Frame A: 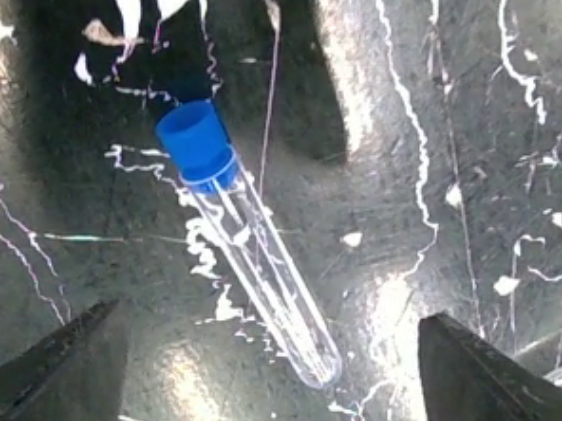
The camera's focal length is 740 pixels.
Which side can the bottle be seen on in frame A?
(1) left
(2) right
1
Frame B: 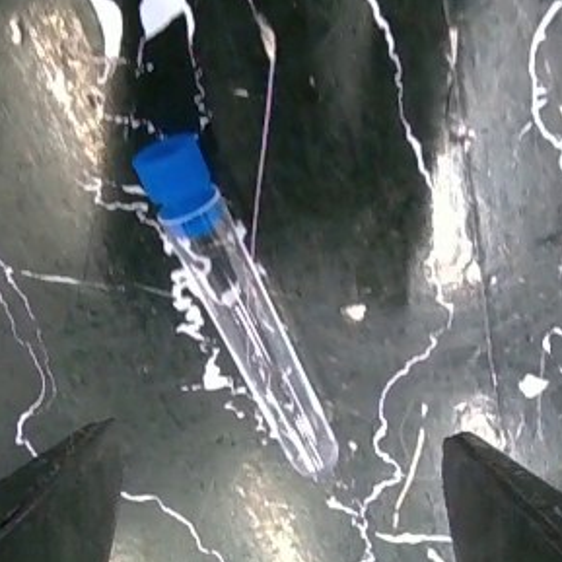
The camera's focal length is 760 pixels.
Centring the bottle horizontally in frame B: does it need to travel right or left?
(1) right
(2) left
1
